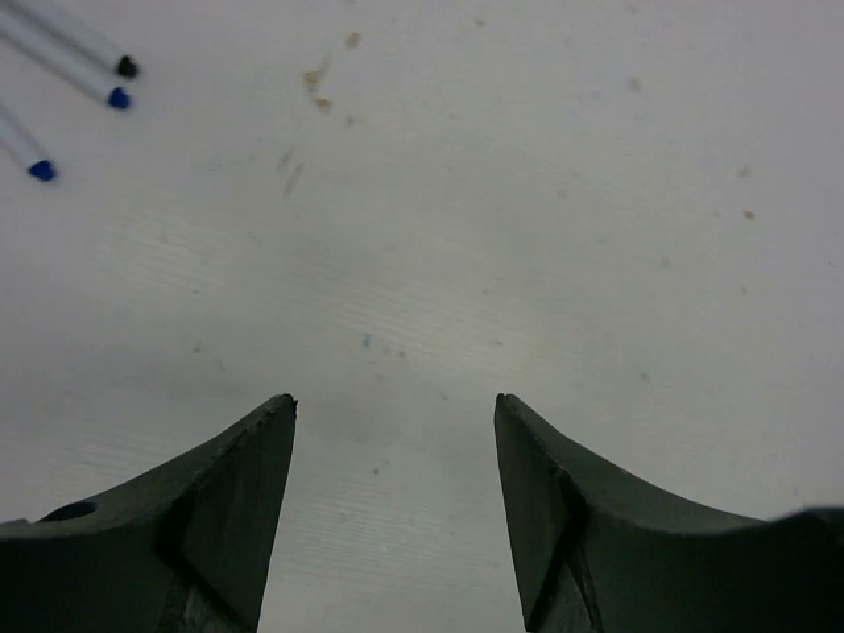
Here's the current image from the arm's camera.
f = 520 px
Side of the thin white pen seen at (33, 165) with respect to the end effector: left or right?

left

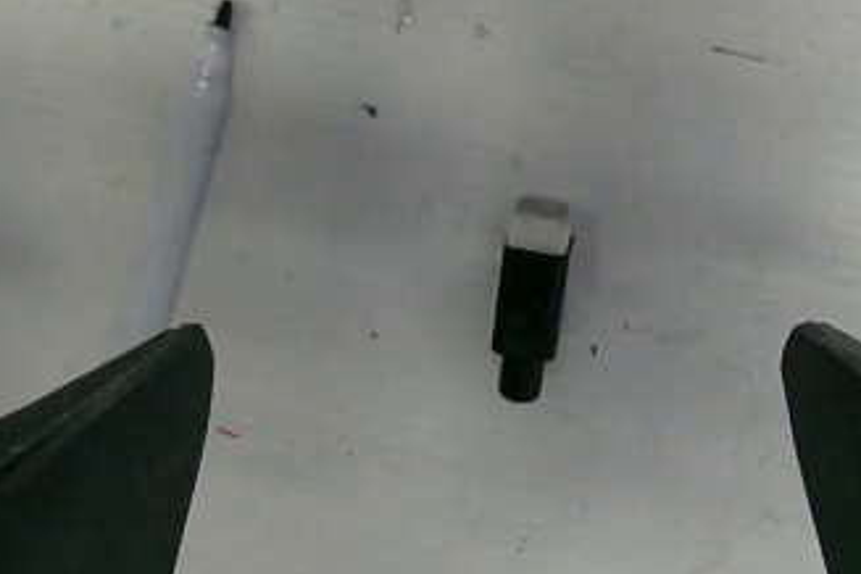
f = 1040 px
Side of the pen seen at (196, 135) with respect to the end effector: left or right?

left

